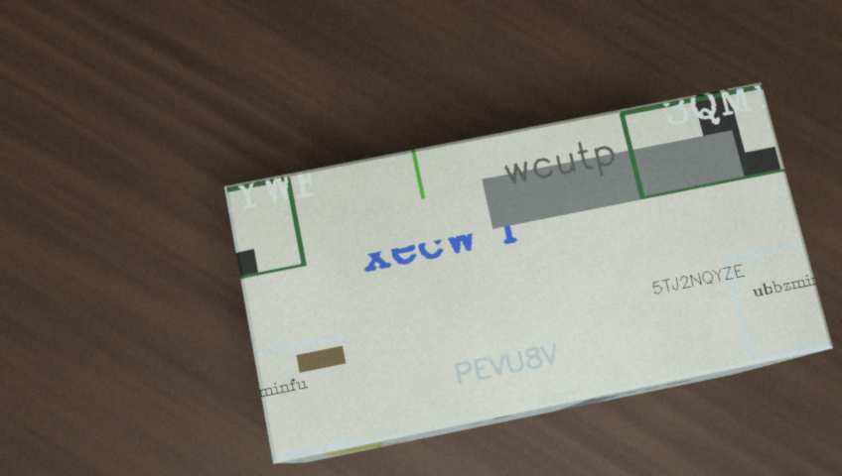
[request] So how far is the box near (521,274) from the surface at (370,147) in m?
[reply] 0.099 meters
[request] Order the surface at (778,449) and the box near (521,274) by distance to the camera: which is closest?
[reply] the box near (521,274)
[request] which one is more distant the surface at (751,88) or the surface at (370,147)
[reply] the surface at (370,147)
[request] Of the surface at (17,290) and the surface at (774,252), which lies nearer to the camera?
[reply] the surface at (774,252)
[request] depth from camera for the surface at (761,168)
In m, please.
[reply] 0.248 meters
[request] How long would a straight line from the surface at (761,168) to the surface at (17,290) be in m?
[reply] 0.201 meters
